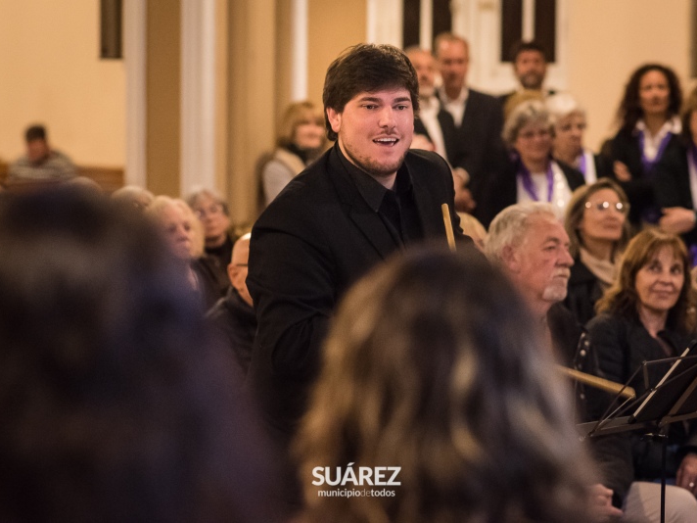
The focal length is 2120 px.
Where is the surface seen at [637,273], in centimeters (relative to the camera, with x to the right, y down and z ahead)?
(108, 5, 789)

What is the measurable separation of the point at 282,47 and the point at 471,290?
1357 centimetres

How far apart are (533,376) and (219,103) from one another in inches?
460

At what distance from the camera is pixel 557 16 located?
21.6m

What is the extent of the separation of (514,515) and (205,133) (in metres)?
11.2

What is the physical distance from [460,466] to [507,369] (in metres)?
0.11

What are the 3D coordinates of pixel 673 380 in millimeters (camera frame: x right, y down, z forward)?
(881, 322, 5735)

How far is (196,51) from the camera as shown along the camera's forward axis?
13122 mm

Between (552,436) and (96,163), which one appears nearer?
(552,436)

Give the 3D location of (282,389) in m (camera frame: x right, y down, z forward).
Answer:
(-0.15, 0.29, 4.80)

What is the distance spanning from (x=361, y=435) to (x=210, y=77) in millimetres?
11246

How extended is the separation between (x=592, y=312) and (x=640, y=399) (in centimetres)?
320

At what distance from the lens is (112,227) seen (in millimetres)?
1675

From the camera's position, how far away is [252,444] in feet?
5.91

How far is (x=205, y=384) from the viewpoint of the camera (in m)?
1.74

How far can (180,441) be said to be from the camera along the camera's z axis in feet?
5.63

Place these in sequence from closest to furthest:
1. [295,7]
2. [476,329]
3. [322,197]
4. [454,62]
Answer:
1. [476,329]
2. [322,197]
3. [454,62]
4. [295,7]

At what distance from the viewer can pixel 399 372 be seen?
6.77 feet

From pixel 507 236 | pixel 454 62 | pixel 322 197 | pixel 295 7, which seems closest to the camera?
pixel 322 197

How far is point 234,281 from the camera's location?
8.39 m

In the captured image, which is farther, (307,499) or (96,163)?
(96,163)

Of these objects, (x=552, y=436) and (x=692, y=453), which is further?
(x=692, y=453)

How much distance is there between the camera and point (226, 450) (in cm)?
176
